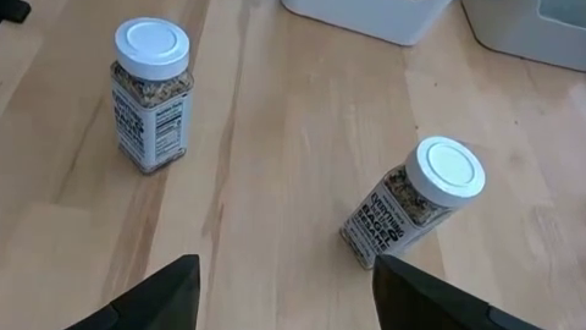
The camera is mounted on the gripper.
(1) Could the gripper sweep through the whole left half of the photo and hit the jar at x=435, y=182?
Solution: no
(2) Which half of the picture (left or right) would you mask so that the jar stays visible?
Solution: left
